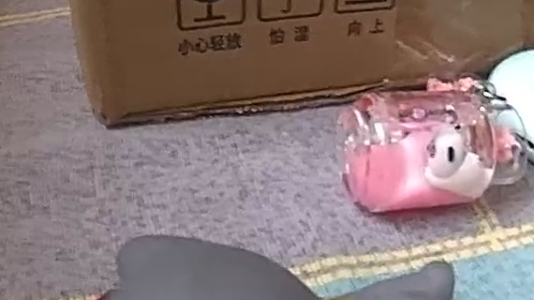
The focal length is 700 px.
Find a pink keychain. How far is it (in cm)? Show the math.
Pixel: (427, 148)
Endpoints: (425, 89), (440, 205)
Size in the image = √((440 − 425)² + (205 − 89)²) = 117 px
Physical size ≈ 3.3 cm
Distance from the camera = focal length × physical size / size in the image = 700 × 3.3 / 117 = 19.7 cm
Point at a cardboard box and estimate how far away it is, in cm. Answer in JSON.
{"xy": [208, 0], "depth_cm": 19.4}
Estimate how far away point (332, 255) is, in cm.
18.8
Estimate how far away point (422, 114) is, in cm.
18.6
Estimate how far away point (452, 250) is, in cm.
19.0
